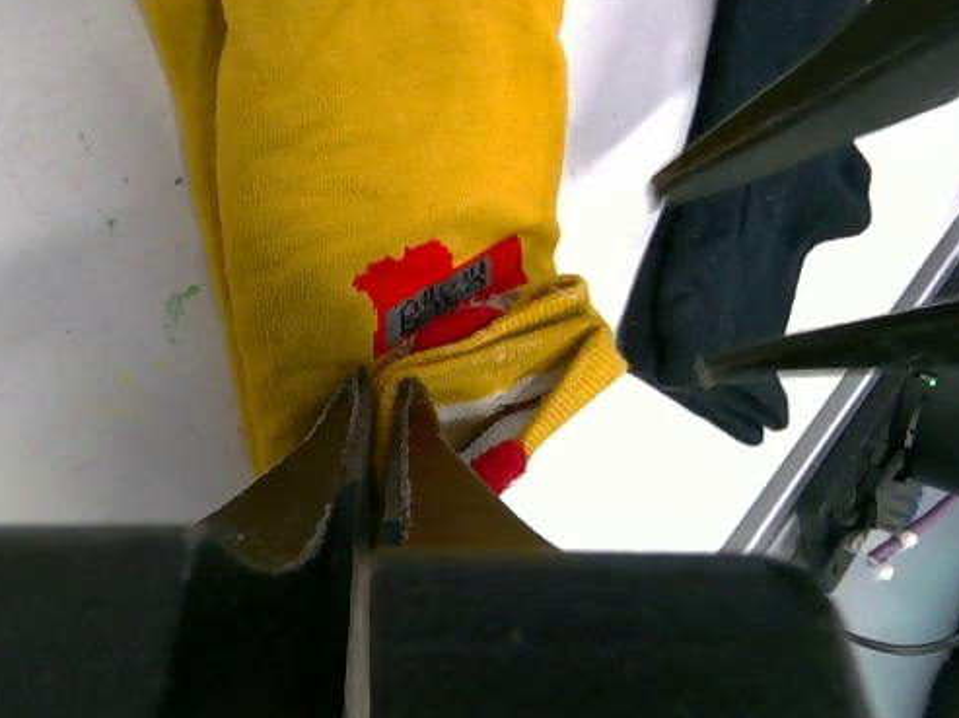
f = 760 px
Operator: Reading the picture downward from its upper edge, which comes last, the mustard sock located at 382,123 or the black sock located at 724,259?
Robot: the black sock
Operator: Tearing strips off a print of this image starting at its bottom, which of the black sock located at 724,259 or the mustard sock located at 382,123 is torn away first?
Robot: the black sock
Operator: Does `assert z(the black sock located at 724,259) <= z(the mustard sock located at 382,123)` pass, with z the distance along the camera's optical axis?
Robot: no
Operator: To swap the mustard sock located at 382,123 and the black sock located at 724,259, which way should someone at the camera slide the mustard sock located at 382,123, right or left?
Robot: right
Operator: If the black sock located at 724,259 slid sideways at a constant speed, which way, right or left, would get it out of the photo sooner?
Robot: right
